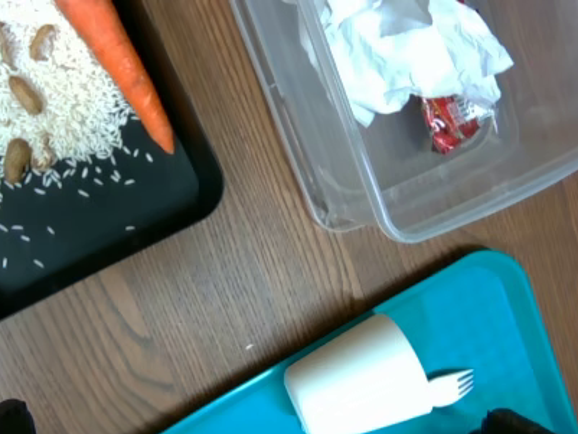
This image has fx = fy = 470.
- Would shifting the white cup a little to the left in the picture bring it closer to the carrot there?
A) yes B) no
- A)
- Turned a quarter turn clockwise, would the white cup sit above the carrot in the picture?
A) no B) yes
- A)
